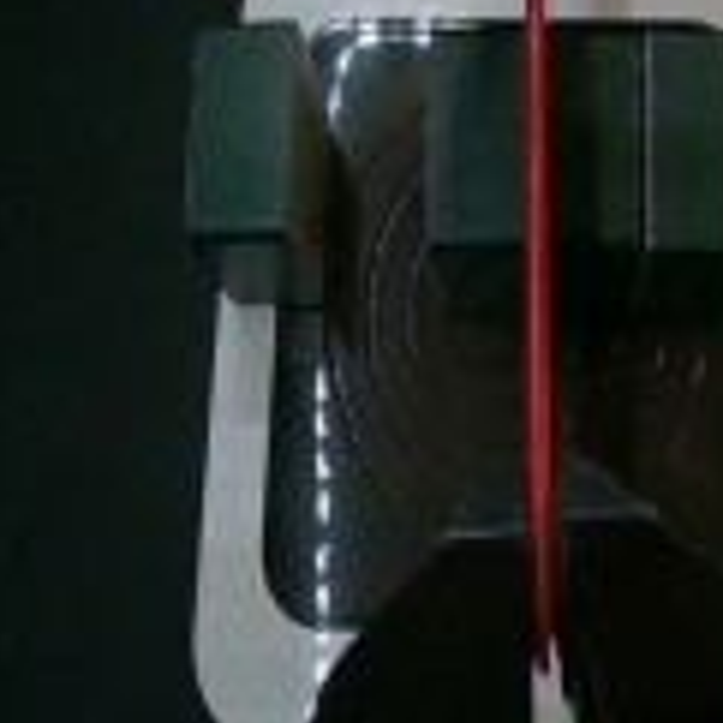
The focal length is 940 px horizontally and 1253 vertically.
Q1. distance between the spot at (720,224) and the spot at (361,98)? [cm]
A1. About 9.7 centimeters.

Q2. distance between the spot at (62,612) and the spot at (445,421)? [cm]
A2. About 10.1 centimeters.

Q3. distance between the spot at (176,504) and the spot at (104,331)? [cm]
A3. About 4.0 centimeters.

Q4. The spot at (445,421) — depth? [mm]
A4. Approximately 222 millimeters.

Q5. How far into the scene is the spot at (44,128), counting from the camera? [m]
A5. Around 0.270 meters.

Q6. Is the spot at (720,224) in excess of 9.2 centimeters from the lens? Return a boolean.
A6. True

